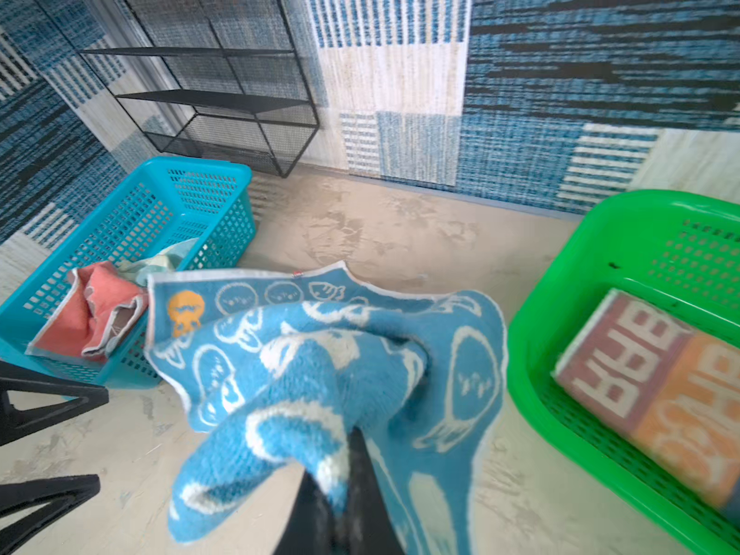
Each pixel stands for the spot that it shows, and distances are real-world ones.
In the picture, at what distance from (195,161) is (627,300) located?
0.607 metres

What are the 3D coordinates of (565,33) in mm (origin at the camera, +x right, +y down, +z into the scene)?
(196, -233, 337)

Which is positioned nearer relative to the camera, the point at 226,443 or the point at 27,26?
the point at 226,443

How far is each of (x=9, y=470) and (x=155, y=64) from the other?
2.226ft

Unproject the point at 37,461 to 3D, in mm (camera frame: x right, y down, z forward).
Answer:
(-439, 228, 369)

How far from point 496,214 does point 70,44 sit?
2.544 feet

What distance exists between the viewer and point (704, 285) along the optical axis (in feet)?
1.144

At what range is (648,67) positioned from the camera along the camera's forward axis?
0.336 m

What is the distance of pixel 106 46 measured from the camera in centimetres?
54.5

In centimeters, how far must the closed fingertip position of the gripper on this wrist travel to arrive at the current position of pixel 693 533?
23.9

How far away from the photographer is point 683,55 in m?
0.321

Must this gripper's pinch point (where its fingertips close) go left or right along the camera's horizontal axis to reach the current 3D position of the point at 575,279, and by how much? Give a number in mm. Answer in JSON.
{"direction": "right", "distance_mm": 206}

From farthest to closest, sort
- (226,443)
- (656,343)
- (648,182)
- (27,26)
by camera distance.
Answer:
(27,26) > (648,182) > (656,343) > (226,443)

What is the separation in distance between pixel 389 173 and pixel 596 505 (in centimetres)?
47.5

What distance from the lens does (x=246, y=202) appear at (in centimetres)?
46.7

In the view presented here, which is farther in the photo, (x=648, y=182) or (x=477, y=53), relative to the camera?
(x=648, y=182)

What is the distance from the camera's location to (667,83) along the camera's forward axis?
340 millimetres

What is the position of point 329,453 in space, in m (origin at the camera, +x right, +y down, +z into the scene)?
(-0.010, 0.039, 0.074)

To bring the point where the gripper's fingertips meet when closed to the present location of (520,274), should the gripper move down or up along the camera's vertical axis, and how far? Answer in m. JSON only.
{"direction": "up", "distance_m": 0.053}

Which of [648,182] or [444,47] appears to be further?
[648,182]

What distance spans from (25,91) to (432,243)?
71.1 centimetres

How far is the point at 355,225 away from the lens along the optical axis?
0.505m

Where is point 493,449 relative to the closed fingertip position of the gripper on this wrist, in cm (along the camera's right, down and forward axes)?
(12.9, 10.7, 22.7)

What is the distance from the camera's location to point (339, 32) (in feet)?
1.375

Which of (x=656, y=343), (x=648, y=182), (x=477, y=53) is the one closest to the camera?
(x=656, y=343)

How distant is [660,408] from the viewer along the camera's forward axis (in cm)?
29.6

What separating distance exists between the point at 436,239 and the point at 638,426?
0.904 feet
